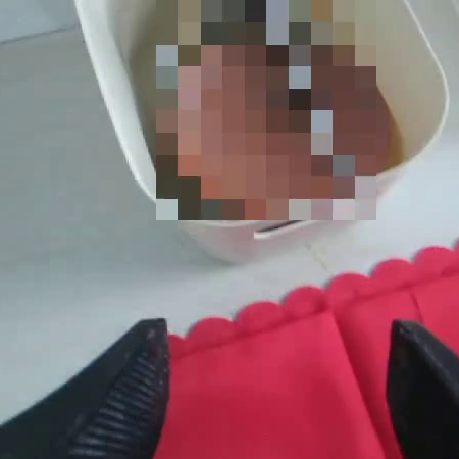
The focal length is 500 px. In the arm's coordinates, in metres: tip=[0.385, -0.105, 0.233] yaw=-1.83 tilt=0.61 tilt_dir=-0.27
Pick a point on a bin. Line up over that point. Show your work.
Bin: pixel (228, 238)
Spot straight below the gripper: (275, 352)
Error right in the image: about -0.027 m
Error up in the image: about 0.060 m
Image right, in the arm's axes = (cos(yaw), sin(yaw)) = (cos(-1.83), sin(-1.83)) = (-0.256, -0.967)
Image up, in the arm's axes = (-sin(yaw), cos(yaw)) = (0.967, -0.256)
Move = error right * image right + error up * image up = -0.027 * (-0.256, -0.967) + 0.060 * (0.967, -0.256) = (0.065, 0.011) m
New position = tip + move = (0.385, -0.105) + (0.065, 0.011) = (0.450, -0.094) m
Length of the move = sqrt(0.065^2 + 0.011^2) = 0.066 m
Already lined up (within 0.02 m)? 0.066 >= 0.02, so no
